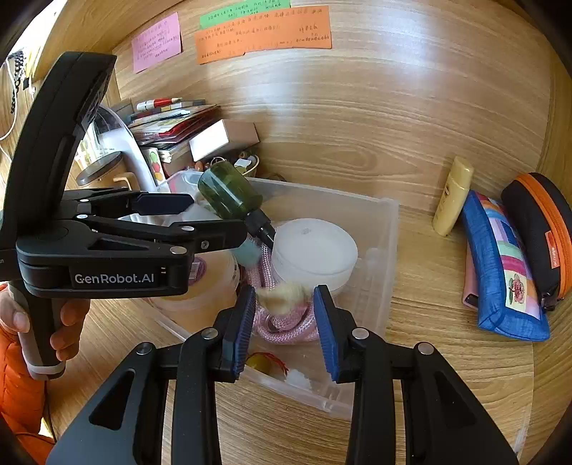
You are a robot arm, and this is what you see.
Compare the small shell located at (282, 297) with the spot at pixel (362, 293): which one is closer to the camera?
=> small shell located at (282, 297)
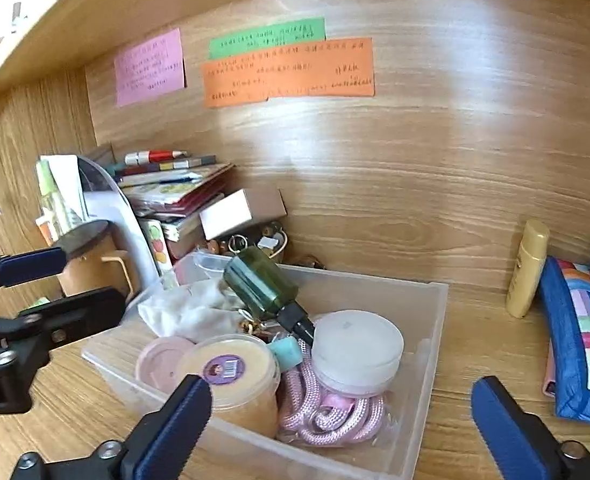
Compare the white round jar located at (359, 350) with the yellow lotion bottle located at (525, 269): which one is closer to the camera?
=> white round jar
